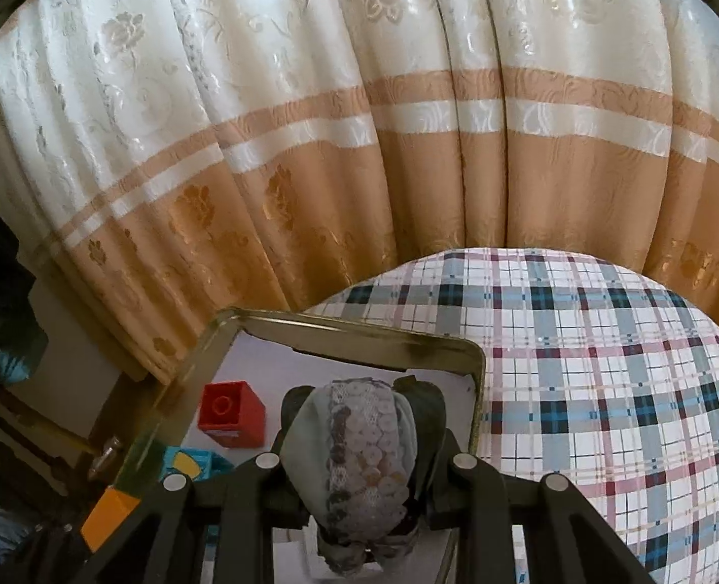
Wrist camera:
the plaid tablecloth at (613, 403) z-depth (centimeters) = 15.6
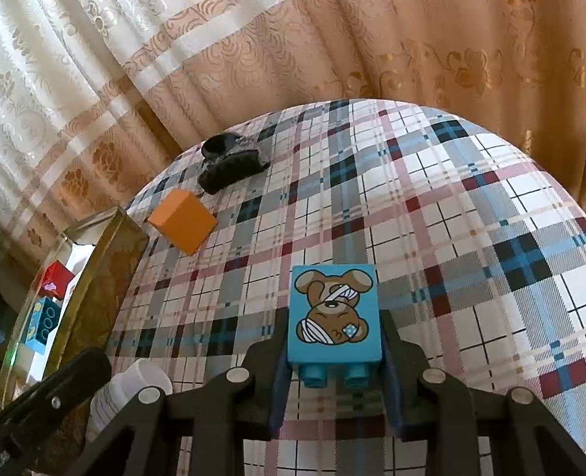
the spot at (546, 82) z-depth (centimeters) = 31.8
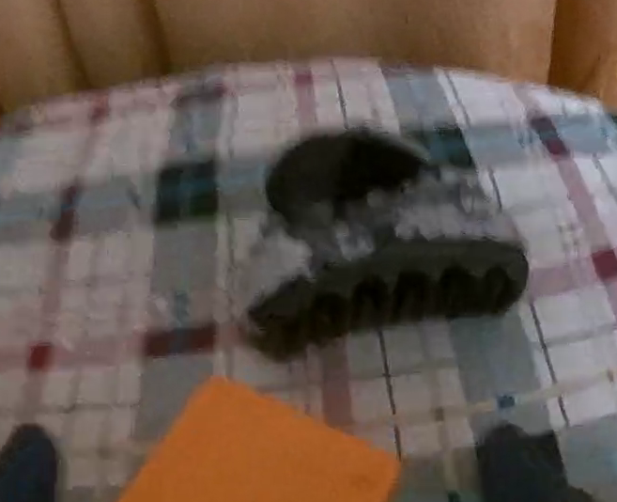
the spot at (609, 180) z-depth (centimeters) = 16.6
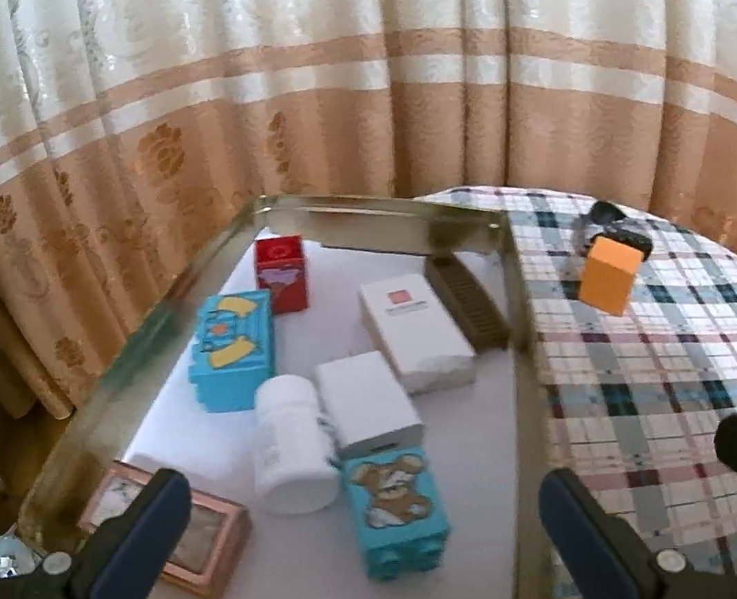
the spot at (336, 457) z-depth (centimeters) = 15.8
